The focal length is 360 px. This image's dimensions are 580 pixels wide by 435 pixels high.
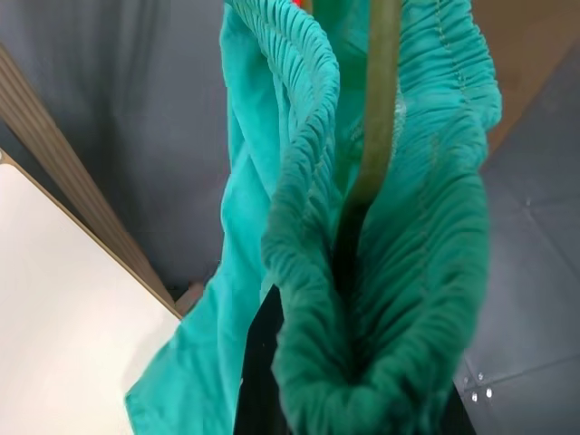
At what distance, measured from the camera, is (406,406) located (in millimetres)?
56

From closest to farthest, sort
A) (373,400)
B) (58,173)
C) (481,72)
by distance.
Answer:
(373,400) < (481,72) < (58,173)

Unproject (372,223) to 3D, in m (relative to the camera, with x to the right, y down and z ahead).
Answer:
(0.017, 0.001, 0.071)

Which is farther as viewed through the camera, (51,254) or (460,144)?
(51,254)

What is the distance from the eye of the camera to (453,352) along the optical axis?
0.061m

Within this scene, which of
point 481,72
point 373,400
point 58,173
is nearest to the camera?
point 373,400

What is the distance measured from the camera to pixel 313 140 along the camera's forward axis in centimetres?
7.1

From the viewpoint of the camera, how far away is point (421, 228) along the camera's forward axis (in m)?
0.065

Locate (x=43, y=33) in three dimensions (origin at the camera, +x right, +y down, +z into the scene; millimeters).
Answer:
(-322, -245, 468)

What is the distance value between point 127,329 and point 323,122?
26.7 centimetres

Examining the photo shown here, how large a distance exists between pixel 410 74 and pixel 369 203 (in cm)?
3.9

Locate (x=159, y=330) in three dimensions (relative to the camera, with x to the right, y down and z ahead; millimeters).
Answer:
(-99, 87, 278)

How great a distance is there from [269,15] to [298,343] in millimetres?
87

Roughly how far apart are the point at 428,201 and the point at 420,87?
0.037 m

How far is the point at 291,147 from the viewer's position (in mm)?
70

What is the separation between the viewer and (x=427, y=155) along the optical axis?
2.87 inches

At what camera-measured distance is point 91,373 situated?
0.852ft

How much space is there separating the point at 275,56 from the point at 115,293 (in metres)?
0.260

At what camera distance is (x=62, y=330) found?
27.8cm

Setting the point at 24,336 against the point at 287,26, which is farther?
the point at 24,336

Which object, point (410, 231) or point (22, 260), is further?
point (22, 260)

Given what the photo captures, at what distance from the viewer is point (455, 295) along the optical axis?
0.213 ft
